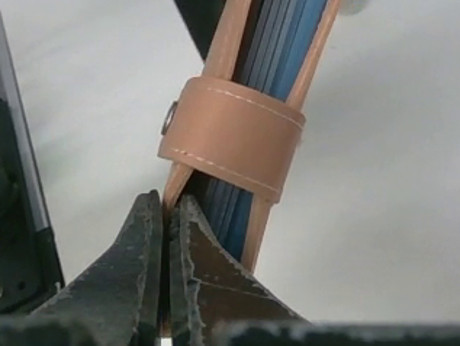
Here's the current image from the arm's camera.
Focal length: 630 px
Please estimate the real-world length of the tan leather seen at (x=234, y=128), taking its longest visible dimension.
2.9 cm.
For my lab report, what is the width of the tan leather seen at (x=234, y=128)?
2.1 cm.
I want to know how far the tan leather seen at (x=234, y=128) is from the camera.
13.8 cm.
